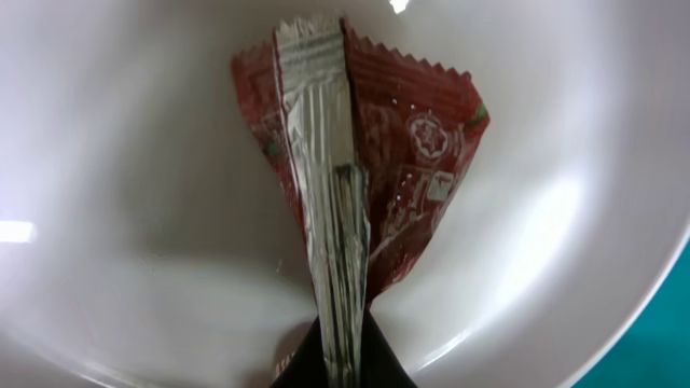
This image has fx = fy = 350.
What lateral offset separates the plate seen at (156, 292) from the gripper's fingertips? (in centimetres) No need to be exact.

Left 5 cm

